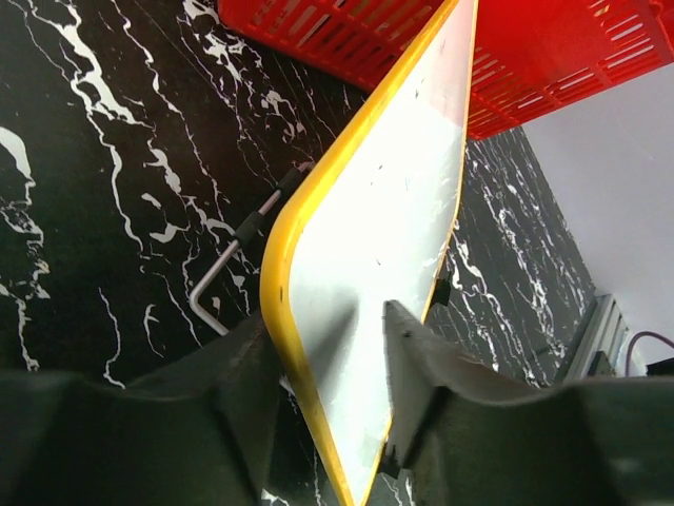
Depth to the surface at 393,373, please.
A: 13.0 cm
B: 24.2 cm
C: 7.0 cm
A
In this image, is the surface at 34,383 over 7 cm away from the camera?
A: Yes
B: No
B
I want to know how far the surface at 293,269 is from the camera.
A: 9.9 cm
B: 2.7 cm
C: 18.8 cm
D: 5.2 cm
A
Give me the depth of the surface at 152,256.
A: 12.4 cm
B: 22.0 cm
B
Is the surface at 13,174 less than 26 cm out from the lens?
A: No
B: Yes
B
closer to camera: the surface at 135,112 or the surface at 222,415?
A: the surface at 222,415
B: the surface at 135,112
A
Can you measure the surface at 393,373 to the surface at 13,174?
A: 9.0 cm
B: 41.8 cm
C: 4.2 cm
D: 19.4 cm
D
